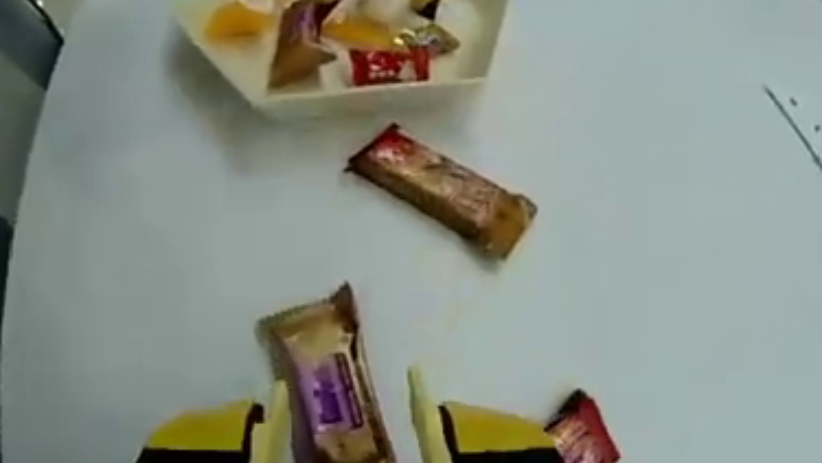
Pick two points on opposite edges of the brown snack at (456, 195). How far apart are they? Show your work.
Real size ≈ 8.1 cm
Edge pixels: (370, 143), (520, 234)
Size in pixels = √((520 − 370)² + (234 − 143)²) = 175 px
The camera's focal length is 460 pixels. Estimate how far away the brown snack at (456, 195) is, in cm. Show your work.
Depth = focal length × real size / size in pixels = 460 × 8.1 / 175 = 21.3 cm
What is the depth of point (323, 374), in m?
0.154
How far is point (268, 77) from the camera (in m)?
0.250
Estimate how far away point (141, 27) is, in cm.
30.4
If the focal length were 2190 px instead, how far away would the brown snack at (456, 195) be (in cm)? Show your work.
Depth = focal length × real size / size in pixels = 2190 × 8.1 / 175 = 101.4 cm
